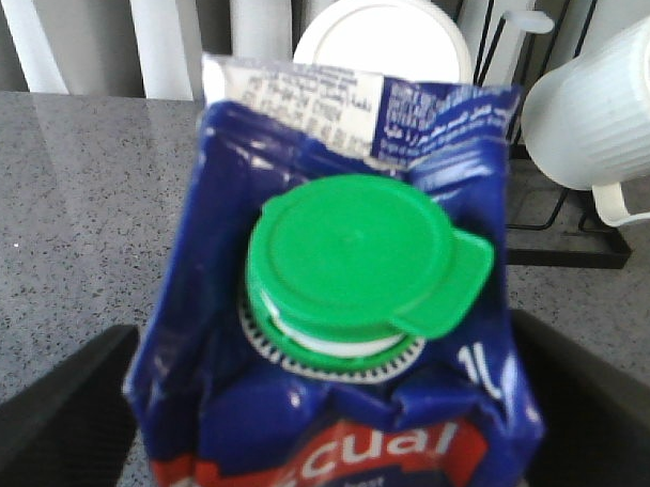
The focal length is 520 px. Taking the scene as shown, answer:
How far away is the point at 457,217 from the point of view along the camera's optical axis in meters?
0.087

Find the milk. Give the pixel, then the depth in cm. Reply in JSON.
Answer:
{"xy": [340, 284], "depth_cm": 7.1}

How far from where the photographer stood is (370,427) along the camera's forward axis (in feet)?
0.256

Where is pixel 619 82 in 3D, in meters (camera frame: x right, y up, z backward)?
(0.138, 0.075, -0.243)

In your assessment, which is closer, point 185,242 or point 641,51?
point 185,242

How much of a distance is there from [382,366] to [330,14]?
20.4 centimetres

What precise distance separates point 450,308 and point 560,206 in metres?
0.311

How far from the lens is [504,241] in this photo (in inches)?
3.22

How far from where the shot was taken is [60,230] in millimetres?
348

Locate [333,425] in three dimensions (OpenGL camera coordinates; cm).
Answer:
(0.1, -2.6, -7.7)

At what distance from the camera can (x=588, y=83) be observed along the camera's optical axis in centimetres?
26.3

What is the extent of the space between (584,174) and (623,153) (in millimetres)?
37

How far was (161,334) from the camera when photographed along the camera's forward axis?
72 millimetres

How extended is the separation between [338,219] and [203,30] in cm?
42.8

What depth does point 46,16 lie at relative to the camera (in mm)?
425

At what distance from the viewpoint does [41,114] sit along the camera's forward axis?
44.8 centimetres

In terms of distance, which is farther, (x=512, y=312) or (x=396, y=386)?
(x=512, y=312)
